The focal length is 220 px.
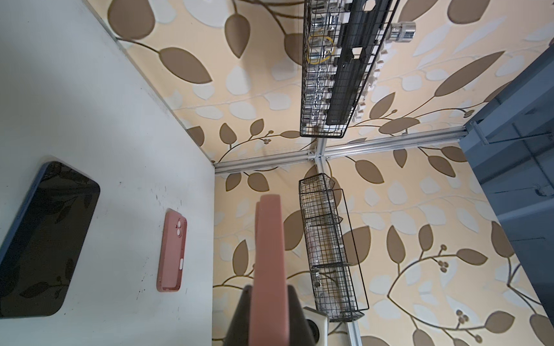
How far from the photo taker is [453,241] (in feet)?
2.34

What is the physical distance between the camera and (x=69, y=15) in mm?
292

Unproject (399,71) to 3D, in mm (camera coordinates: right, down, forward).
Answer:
(311, -241, 568)

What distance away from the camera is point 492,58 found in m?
0.56

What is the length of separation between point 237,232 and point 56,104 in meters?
0.61

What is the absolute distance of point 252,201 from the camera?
82.8 cm

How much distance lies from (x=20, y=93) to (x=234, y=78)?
0.37 metres

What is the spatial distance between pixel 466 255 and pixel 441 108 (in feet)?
1.44

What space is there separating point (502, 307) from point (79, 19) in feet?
3.73

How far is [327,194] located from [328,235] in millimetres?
128

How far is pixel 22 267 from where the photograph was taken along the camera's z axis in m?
0.20

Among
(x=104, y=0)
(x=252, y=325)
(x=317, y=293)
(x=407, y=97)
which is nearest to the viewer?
(x=252, y=325)

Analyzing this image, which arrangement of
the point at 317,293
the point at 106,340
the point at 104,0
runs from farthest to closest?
1. the point at 317,293
2. the point at 104,0
3. the point at 106,340

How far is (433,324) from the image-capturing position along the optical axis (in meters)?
0.63

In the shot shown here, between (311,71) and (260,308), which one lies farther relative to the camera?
(311,71)

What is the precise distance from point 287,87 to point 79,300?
54.3cm

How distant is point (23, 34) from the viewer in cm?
23.2

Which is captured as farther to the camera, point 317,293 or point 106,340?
point 317,293

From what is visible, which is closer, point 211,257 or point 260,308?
point 260,308

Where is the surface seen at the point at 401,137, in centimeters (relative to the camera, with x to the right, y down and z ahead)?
(46.9, -12.4, 84.2)

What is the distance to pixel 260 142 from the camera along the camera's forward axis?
0.78 m

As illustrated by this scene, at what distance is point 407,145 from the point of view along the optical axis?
0.85 m

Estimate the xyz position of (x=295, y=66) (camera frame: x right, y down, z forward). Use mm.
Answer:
(41, -234, 513)
